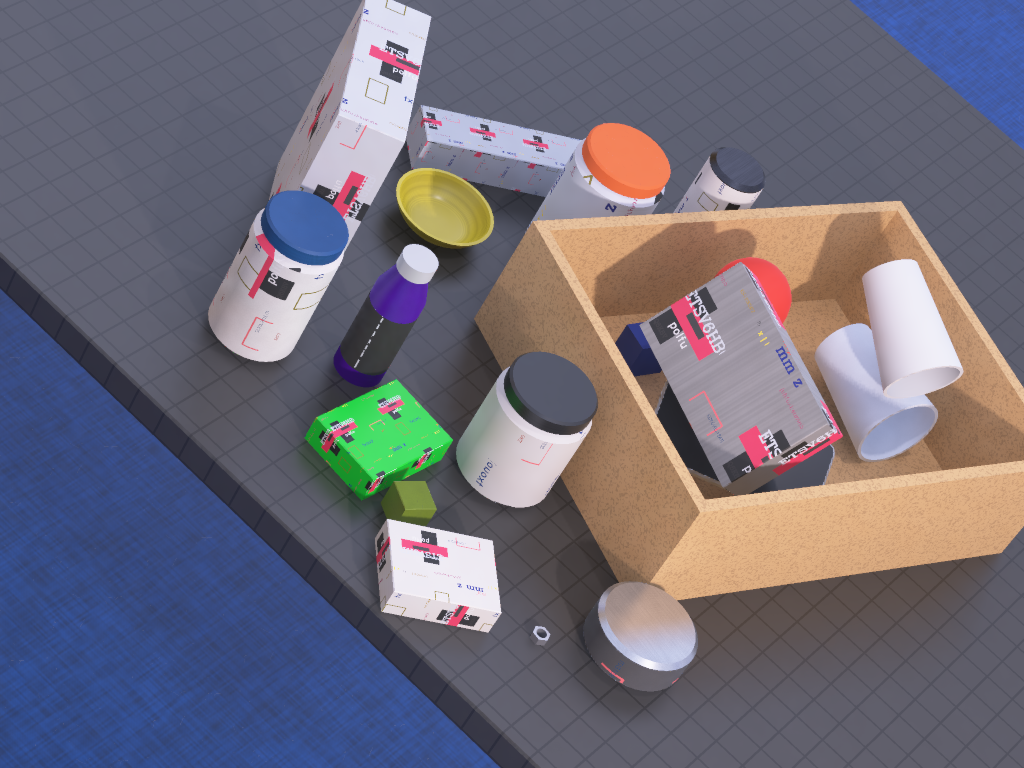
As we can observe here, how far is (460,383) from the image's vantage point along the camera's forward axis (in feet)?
8.330

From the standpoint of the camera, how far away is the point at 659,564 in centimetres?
241.8

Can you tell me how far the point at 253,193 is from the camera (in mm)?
2587

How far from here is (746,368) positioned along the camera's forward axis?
2488 millimetres

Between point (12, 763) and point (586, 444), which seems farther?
point (12, 763)

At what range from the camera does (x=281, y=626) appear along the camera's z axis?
11.530 ft

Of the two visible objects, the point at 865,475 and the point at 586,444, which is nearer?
the point at 586,444

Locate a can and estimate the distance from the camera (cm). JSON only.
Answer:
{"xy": [640, 636], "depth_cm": 238.2}

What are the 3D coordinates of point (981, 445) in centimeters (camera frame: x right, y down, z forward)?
(40.2, 5.3, 267.6)

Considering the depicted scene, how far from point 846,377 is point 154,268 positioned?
0.604 metres

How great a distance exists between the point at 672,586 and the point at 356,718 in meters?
1.081

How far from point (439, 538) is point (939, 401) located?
555mm

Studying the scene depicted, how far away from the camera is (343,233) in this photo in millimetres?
2401

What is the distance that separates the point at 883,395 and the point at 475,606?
479 millimetres

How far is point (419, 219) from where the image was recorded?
8.685 ft

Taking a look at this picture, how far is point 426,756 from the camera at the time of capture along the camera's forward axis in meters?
3.476

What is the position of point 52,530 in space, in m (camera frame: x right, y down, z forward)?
(-0.509, 0.162, 3.468)

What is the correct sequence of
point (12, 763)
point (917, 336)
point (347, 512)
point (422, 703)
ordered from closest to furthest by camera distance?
1. point (347, 512)
2. point (917, 336)
3. point (12, 763)
4. point (422, 703)
